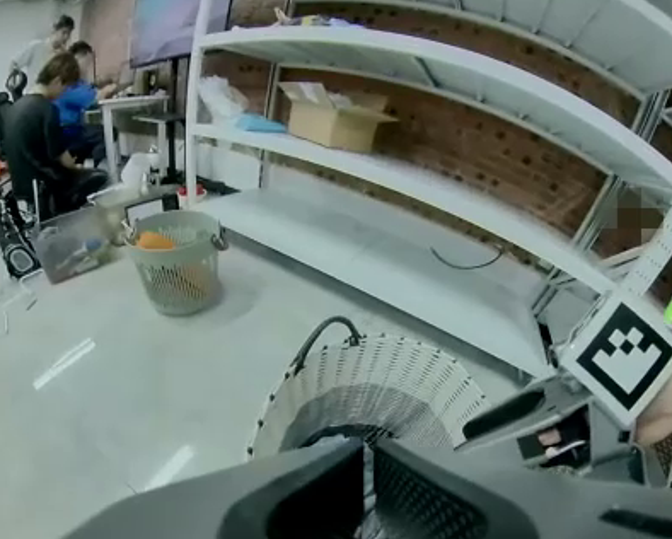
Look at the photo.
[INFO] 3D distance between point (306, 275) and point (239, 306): 385 mm.
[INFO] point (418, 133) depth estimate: 1314 mm.
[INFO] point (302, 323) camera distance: 1025 mm.
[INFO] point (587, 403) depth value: 103 mm.
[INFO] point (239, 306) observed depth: 1044 mm.
